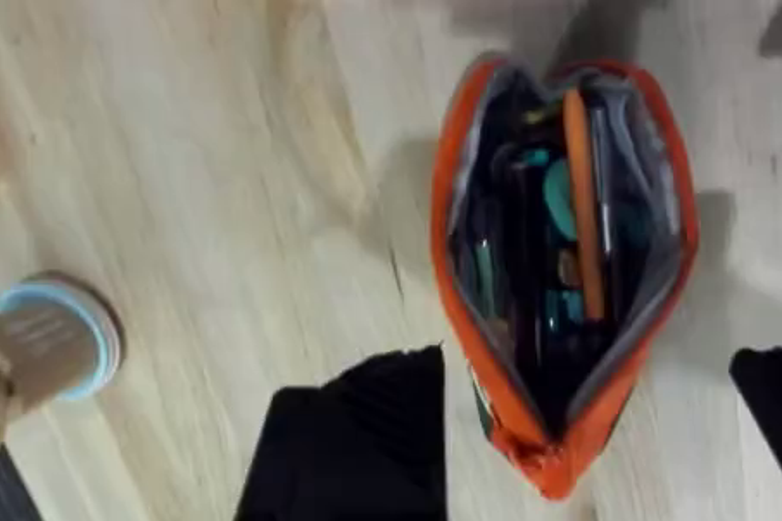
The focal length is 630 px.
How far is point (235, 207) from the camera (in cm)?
36.9
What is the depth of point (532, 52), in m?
0.320
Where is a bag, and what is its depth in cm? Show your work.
Pixel: (565, 221)
Opposite edges: (555, 497), (569, 68)
Size in the image = sqrt((569 - 555)**2 + (497 - 68)**2) = 429 px
Physical size ~ 21.1 cm
Distance from the camera = focal length * physical size / size in the image = 630 * 21.1 / 429 = 31.0 cm
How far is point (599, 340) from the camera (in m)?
0.327
